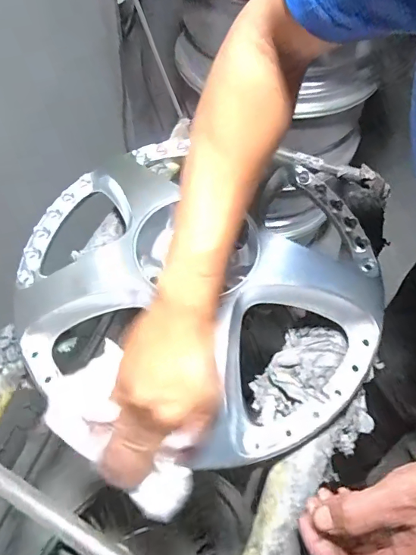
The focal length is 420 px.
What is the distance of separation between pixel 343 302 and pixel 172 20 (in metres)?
0.936

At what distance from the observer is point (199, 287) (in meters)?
0.351

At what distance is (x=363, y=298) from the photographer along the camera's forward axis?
1.543 feet

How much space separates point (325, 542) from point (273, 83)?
34.1 centimetres

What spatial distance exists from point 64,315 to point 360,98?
0.703 metres

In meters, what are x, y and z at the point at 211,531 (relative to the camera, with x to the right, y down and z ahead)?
(0.003, 0.410, 0.803)

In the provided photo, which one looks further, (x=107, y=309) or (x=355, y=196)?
(x=355, y=196)

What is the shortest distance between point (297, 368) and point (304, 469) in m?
0.093

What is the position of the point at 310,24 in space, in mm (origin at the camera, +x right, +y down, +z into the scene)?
(70, -173, 263)

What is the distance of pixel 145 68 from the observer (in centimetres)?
100.4

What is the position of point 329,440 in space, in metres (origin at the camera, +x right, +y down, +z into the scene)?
(0.113, 0.145, 0.439)

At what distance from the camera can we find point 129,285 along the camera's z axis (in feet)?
1.647

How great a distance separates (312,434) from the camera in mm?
425

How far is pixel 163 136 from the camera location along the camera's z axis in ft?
3.618

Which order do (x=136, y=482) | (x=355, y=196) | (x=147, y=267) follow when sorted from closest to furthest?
1. (x=136, y=482)
2. (x=147, y=267)
3. (x=355, y=196)

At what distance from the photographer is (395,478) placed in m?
0.322

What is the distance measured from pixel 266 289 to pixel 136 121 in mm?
788

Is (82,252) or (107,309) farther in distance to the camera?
(82,252)

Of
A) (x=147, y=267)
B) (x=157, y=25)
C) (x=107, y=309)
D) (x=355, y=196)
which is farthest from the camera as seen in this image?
(x=157, y=25)

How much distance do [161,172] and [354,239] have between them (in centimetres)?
28.0

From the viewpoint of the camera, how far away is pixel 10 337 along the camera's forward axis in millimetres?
468

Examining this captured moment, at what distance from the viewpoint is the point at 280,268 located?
459 mm
